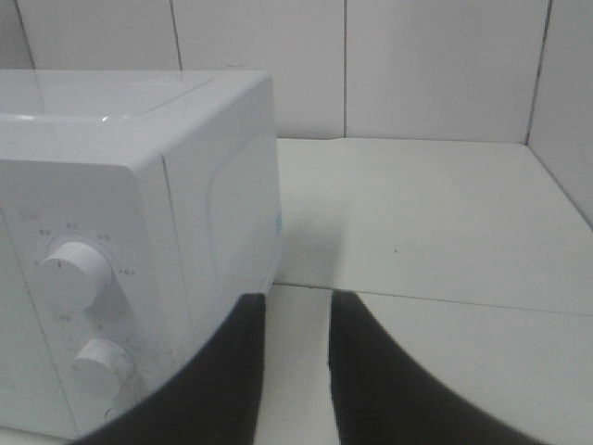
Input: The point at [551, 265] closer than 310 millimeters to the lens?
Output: No.
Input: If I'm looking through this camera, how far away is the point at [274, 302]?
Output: Roughly 540 millimeters.
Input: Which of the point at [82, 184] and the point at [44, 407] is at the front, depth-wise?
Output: The point at [82, 184].
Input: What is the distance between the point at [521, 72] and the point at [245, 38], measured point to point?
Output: Roughly 532 millimeters.
